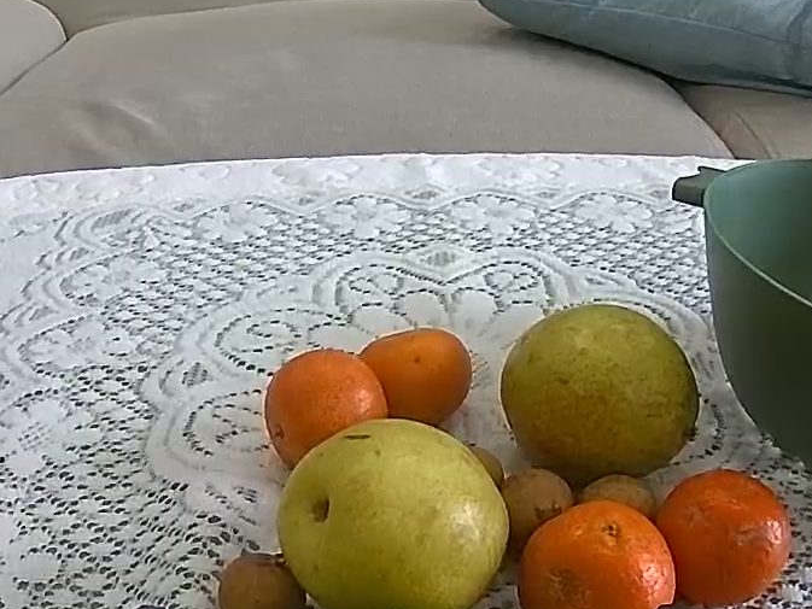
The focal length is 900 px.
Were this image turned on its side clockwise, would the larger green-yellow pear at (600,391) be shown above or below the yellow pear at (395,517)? Below.
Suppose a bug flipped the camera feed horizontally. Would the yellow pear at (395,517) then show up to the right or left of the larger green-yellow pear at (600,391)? Right.
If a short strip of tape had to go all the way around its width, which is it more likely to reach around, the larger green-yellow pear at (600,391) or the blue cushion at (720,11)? The larger green-yellow pear.
